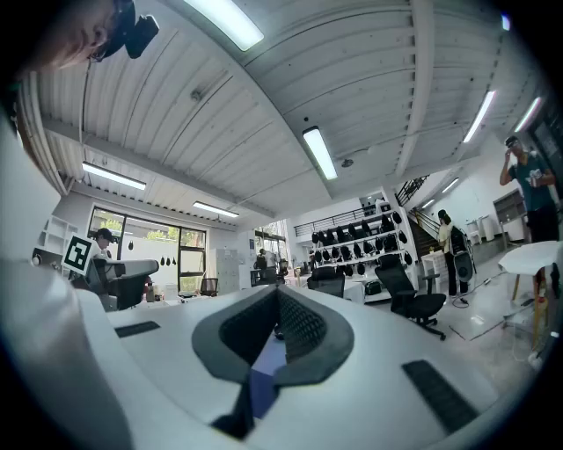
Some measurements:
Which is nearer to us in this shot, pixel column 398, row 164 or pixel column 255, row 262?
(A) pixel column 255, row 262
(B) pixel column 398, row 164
(B)
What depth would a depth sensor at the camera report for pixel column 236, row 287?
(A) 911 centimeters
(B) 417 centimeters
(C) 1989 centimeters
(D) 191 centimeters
(B)
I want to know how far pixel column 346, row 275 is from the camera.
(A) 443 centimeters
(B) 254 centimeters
(B)
